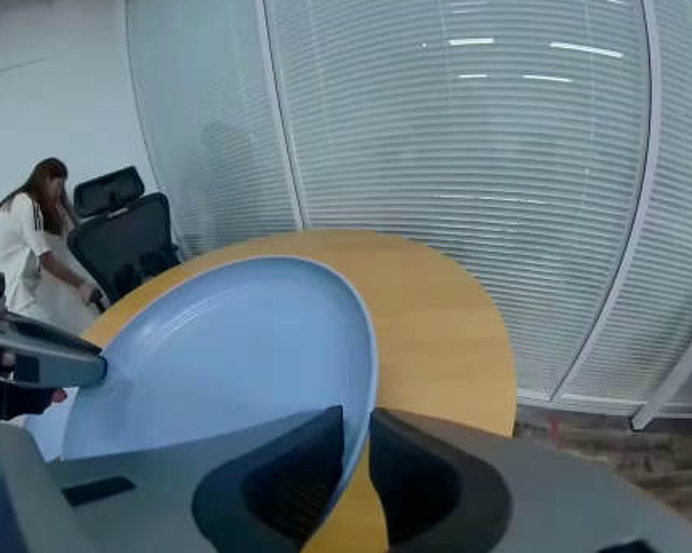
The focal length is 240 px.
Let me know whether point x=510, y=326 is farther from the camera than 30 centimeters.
Yes

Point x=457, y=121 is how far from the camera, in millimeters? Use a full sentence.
The z-distance from the camera to point x=457, y=121 is 578 millimeters.

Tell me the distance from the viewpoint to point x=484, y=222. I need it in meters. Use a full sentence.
From where the picture was taken, point x=484, y=222 is about 0.668 meters away.

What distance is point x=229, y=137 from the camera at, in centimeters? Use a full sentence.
In camera coordinates, point x=229, y=137 has a depth of 93.9 centimeters.

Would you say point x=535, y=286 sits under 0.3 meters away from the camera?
No

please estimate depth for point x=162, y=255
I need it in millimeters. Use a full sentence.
Looking through the camera, point x=162, y=255 is about 1203 millimeters away.

